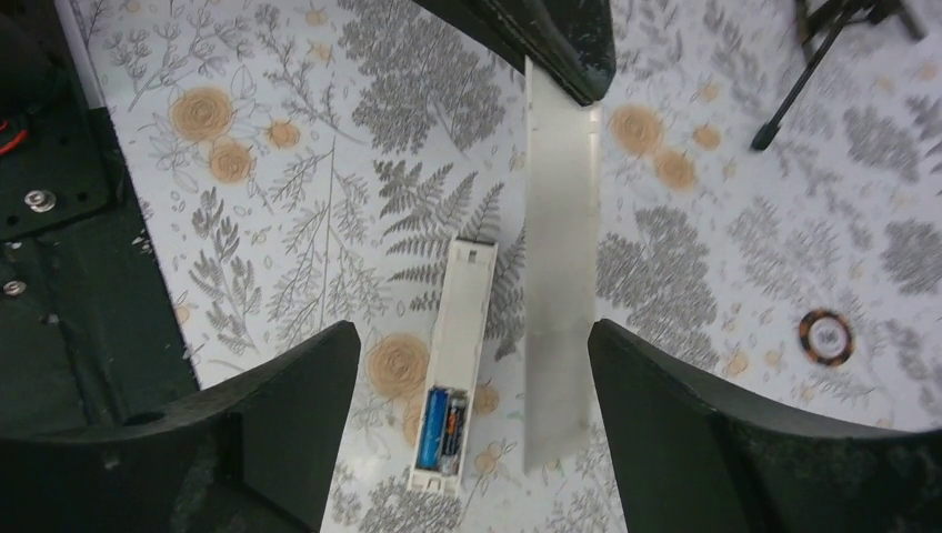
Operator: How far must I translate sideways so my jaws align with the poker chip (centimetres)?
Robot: right: 24.5 cm
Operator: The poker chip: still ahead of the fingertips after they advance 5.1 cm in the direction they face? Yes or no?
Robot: yes
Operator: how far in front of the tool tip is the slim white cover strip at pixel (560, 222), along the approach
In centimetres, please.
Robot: 2.7 cm
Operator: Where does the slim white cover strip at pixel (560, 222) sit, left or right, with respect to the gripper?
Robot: right
